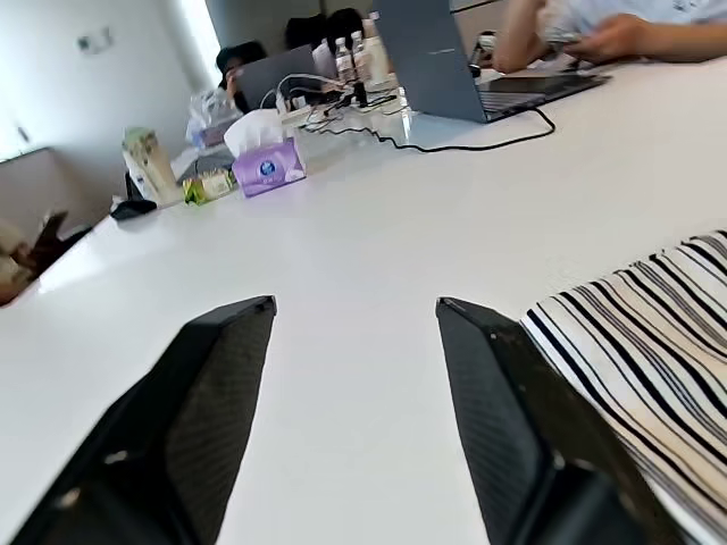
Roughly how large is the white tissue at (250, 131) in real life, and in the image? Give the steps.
Physical size: about 10.6 cm
Edge pixels: (225, 141), (281, 121)
Size in pixels = sqrt((281 - 225)^2 + (141 - 121)^2) = 59 px
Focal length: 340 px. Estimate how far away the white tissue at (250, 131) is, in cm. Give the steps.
Depth = focal length * physical size / size in pixels = 340 * 10.6 / 59 = 61.1 cm
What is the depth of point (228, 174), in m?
0.69
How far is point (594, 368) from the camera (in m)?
0.17
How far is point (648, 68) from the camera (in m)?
0.50
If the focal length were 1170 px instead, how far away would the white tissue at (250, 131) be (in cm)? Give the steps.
Depth = focal length * physical size / size in pixels = 1170 * 10.6 / 59 = 210.2 cm
